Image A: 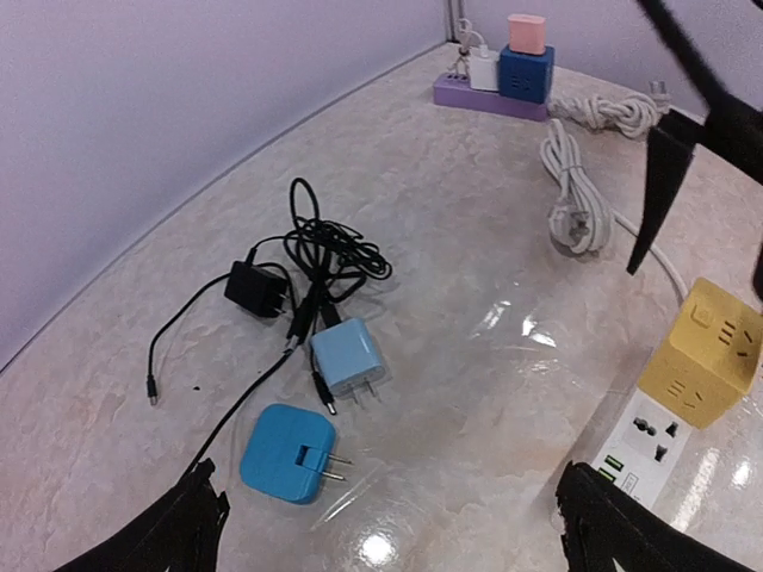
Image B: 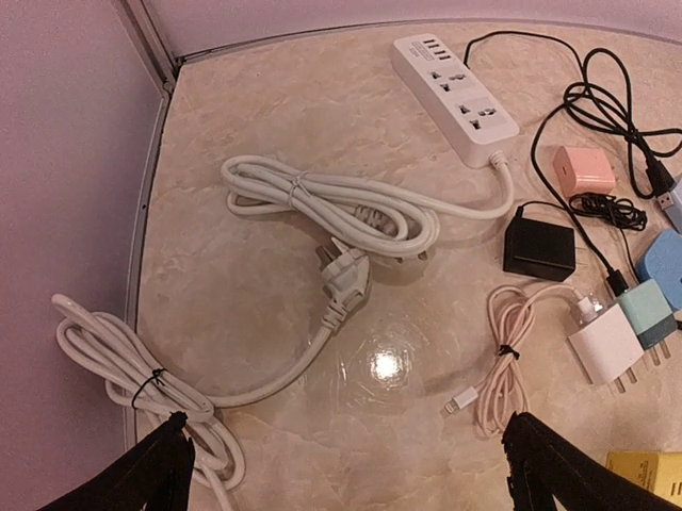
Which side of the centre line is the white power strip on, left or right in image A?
right
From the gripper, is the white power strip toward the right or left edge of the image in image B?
right
